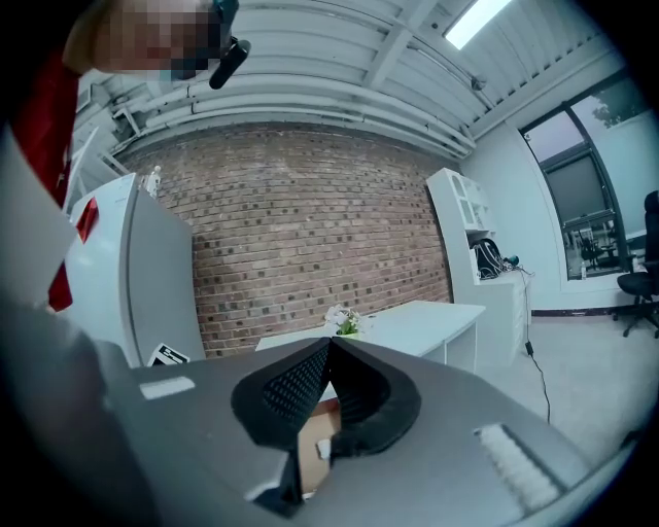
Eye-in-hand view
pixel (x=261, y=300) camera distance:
89.2 cm
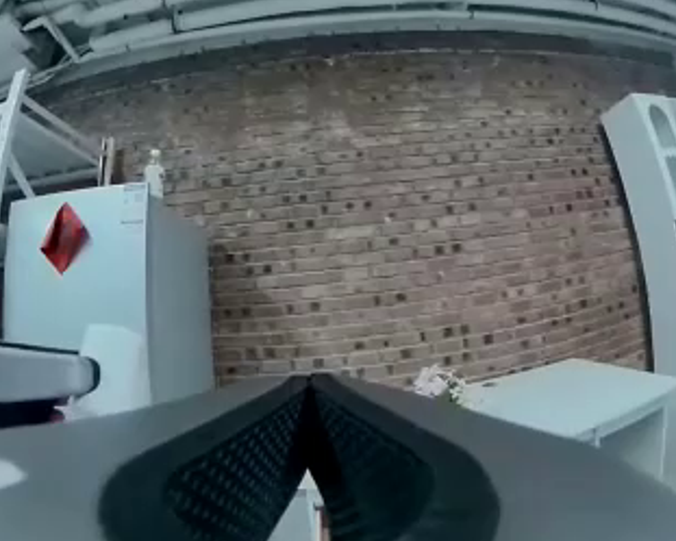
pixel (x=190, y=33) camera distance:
121.9 cm
